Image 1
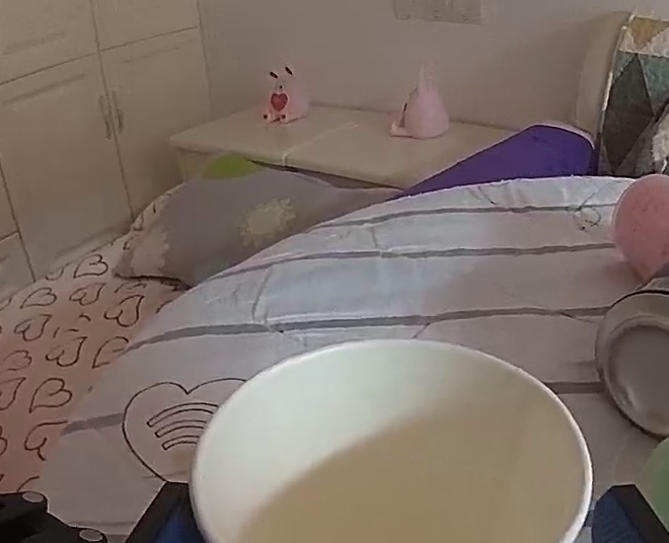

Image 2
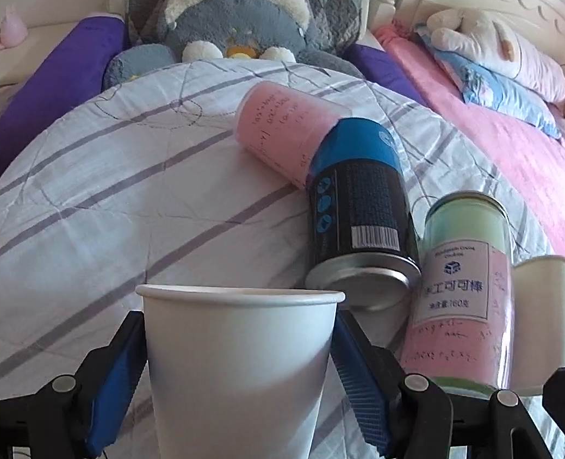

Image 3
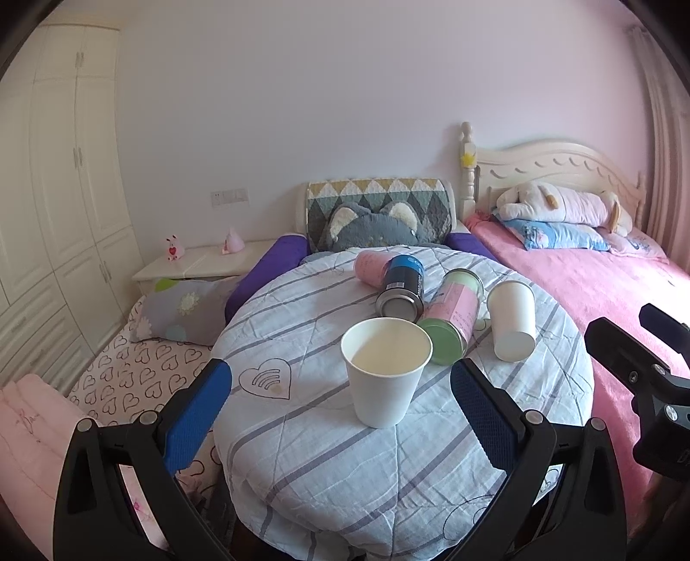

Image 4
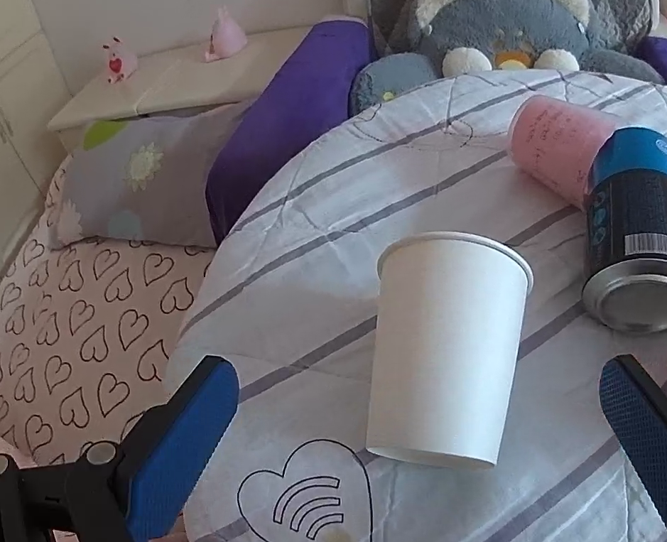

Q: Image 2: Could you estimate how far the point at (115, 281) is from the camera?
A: 0.6 ft.
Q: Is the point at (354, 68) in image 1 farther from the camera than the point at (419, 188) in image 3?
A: Yes.
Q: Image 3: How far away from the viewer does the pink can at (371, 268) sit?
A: 1.4 ft.
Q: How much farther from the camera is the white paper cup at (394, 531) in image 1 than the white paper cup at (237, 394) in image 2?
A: 0.2 ft.
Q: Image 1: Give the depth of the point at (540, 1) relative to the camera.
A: 4.0 ft.
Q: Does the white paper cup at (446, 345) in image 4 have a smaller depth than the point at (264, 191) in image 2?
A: Yes.
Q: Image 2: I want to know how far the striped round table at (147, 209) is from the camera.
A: 0.7 ft.
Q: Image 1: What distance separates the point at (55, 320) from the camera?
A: 4.0 ft.
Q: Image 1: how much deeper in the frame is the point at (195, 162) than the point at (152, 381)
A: 4.5 ft.
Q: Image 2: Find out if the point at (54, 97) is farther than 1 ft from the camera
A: Yes.
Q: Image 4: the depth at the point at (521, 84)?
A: 1.2 ft.
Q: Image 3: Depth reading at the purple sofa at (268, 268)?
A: 2.9 ft.
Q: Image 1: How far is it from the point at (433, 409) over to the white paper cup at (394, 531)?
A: 0.1 ft.
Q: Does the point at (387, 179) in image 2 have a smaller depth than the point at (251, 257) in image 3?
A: Yes.
